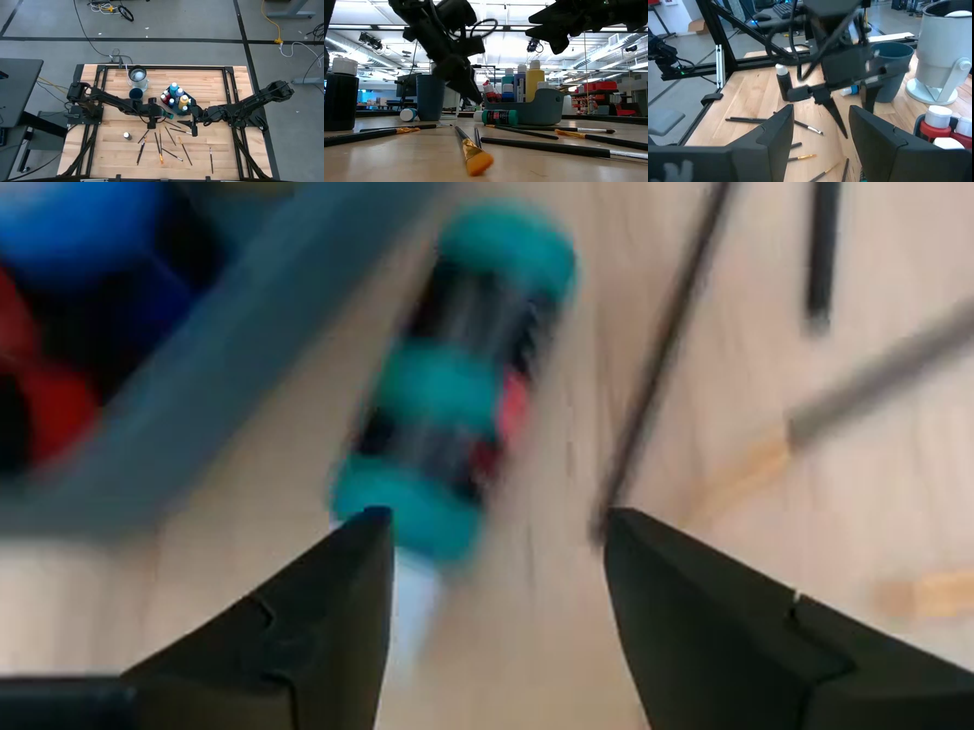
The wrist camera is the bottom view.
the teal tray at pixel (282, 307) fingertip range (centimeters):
7.5
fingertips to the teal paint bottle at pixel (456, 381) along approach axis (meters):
0.038
